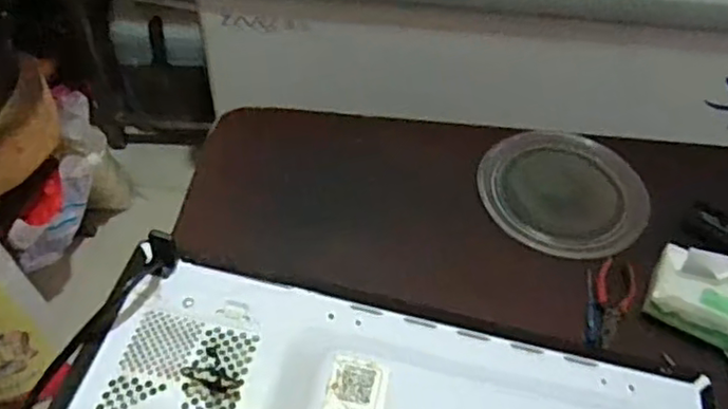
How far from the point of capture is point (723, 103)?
1.431m

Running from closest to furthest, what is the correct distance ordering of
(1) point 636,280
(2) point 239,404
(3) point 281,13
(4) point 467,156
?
(2) point 239,404
(1) point 636,280
(4) point 467,156
(3) point 281,13

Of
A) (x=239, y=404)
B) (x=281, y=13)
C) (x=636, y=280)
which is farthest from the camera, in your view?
(x=281, y=13)

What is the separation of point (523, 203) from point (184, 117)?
136.2 cm

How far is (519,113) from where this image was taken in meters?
1.581

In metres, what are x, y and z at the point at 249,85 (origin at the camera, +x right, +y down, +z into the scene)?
(-0.262, -0.278, 1.536)

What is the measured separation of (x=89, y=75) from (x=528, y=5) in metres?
1.317

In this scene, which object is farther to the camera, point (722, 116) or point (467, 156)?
point (722, 116)

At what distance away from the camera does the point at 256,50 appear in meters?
1.503

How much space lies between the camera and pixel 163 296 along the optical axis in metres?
0.481

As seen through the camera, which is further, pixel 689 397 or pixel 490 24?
pixel 490 24

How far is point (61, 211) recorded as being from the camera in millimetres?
1619

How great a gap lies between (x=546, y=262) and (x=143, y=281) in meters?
0.607

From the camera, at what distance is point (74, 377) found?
43.4cm

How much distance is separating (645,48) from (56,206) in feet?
4.559

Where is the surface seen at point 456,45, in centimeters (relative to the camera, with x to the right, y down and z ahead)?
(22.0, -37.5, 153.8)

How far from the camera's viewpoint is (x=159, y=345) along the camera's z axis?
1.501 feet

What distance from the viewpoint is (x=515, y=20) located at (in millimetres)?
1492

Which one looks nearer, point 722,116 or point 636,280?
point 636,280

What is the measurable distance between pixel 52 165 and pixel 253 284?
4.093 feet

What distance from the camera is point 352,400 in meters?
0.411

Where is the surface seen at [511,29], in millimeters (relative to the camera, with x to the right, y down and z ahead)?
(344, -407, 1504)

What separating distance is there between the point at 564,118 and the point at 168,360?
1293 millimetres
